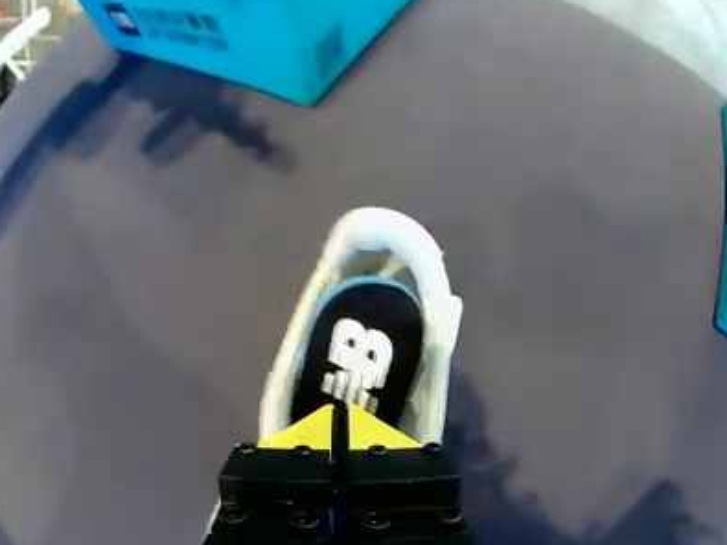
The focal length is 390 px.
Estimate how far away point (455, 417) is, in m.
0.231
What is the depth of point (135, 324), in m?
0.279
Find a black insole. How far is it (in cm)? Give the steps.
Position in the image: (363, 350)
Endpoints: (307, 342), (417, 372)
Apparent size = √((417 - 307)² + (372 - 342)²) = 114 px
Real size ≈ 5.0 cm
Depth = focal length · real size / apparent size = 390 · 5.0 / 114 = 17.1 cm
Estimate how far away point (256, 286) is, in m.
0.276
